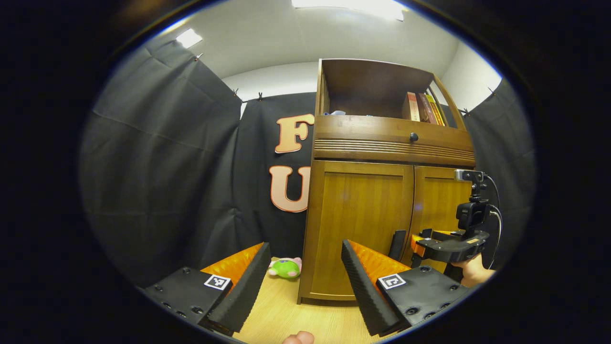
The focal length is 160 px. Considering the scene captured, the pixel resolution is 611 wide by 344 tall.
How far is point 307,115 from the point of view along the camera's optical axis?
3.449 feet

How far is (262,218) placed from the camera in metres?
1.033

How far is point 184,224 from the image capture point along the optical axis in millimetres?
592

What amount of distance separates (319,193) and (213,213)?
79.1 cm

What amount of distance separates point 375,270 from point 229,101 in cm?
135.6

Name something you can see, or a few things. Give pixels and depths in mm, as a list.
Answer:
- green plush toy [285, 267]: 597 mm
- dark knob [414, 137]: 343 mm
- wooden shoe cabinet [363, 144]: 394 mm

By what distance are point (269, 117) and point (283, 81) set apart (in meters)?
0.714

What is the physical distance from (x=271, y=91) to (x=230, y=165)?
34.12 inches

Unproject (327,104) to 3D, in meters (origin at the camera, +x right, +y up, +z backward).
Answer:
(0.122, 0.420, -0.727)

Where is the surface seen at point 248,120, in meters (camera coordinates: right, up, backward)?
(-0.461, 0.507, -1.133)

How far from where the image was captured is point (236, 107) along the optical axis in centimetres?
110.4

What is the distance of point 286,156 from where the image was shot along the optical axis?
1029mm

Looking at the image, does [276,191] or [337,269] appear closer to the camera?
[337,269]

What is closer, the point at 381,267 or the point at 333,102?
the point at 381,267

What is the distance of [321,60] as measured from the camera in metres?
0.561

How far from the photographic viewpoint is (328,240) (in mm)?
370

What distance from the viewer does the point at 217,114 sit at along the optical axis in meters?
0.885

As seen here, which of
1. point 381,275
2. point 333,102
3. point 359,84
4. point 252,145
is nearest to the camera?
point 381,275
